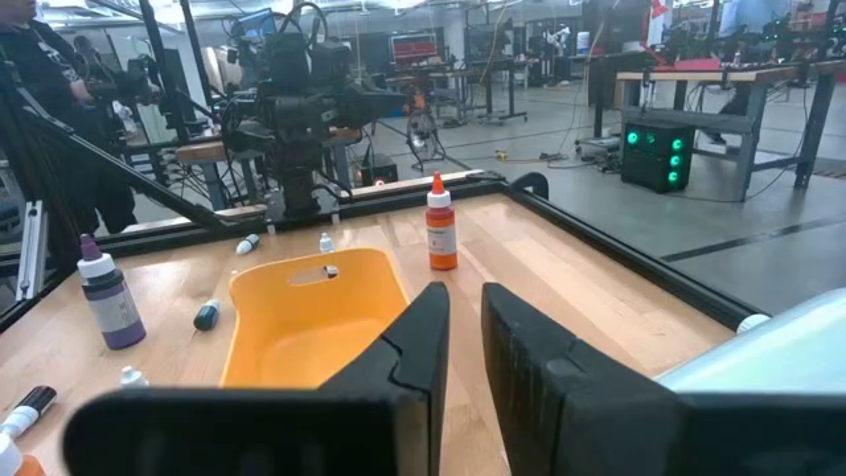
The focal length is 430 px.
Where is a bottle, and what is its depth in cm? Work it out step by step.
Location: (110, 302)
Opposite edges: (83, 236), (129, 346)
Apparent size = sqrt((129 - 83)^2 + (346 - 236)^2) = 119 px
True size ≈ 11.8 cm
Distance = focal length * true size / apparent size = 430 * 11.8 / 119 = 42.6 cm
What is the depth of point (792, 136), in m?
3.522
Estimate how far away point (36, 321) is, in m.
0.509
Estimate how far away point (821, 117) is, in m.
3.058
